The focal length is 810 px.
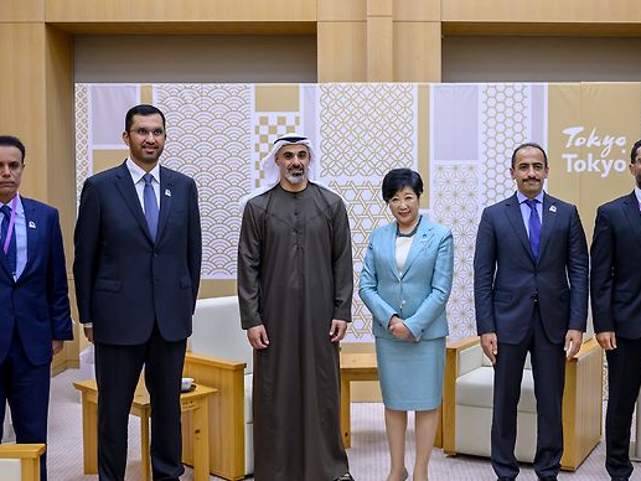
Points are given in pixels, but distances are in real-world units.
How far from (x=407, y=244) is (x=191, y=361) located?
4.52 ft

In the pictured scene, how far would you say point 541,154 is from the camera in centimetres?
362

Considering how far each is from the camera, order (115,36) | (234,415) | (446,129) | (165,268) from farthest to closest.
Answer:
(115,36) → (446,129) → (234,415) → (165,268)

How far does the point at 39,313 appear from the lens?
323cm

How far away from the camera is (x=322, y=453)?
3.57m

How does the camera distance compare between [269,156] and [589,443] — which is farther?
[589,443]

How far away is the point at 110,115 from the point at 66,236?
6.09 ft

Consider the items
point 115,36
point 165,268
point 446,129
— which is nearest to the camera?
point 165,268

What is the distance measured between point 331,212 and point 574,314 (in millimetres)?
1196

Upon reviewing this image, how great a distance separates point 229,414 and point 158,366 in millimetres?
722

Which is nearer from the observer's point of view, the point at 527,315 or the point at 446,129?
the point at 527,315

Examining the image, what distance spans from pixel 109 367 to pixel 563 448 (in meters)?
2.24

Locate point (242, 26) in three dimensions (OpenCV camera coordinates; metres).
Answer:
(-0.66, -1.79, 6.76)

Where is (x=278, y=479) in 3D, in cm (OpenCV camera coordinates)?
(-19, 105, 355)

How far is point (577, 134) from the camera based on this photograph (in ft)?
18.6

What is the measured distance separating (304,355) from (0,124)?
13.9ft

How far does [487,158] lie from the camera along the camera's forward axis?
18.6ft

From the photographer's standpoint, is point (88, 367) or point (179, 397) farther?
point (88, 367)

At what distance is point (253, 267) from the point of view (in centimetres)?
352

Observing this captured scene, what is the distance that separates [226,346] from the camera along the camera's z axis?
182 inches

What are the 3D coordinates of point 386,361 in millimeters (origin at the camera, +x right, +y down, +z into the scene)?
(301, 554, 3692)

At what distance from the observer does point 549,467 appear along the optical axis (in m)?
3.66

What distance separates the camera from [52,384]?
21.3 ft
